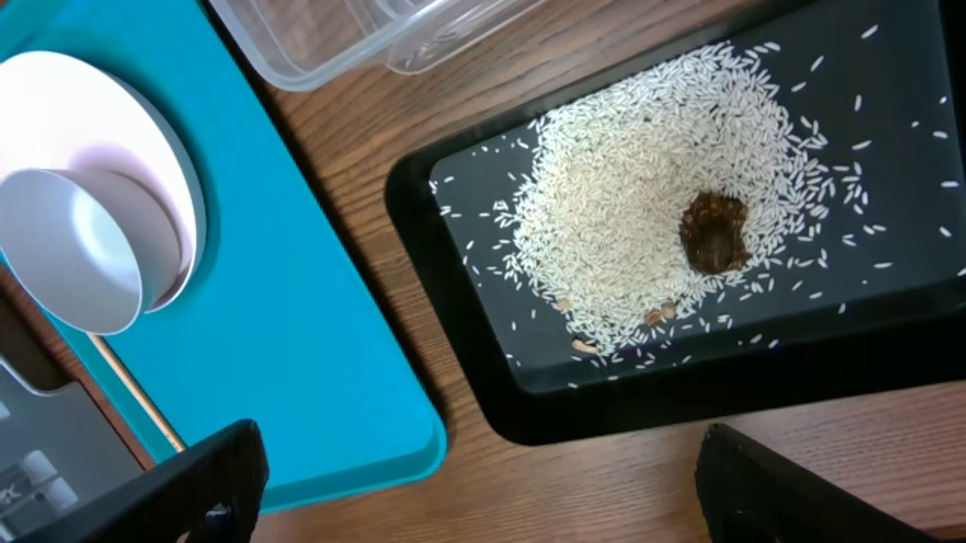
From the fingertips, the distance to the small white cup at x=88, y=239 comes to 418 mm.
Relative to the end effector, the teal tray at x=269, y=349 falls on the left.
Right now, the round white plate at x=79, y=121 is 399 mm from the gripper tips.
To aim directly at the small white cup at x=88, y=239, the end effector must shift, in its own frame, down.
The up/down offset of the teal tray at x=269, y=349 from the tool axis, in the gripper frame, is 143 mm down.
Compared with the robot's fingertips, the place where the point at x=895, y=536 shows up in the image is lower.
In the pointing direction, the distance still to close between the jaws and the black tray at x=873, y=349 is 144 mm.
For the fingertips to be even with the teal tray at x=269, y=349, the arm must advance 247 mm.
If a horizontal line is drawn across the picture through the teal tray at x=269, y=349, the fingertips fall below it.
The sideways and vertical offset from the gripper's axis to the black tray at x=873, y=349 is 206 mm right and 72 mm down.
